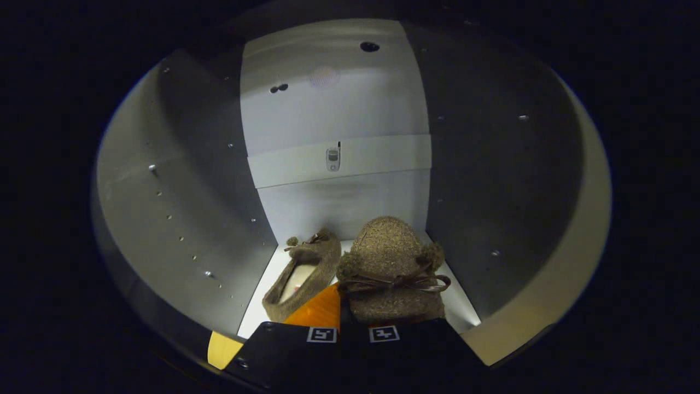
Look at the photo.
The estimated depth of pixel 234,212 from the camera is 244mm.
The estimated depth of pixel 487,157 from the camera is 153mm.
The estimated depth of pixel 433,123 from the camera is 251mm.
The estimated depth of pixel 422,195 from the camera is 336mm.
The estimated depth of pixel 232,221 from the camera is 235mm.
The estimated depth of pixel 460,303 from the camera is 197mm.
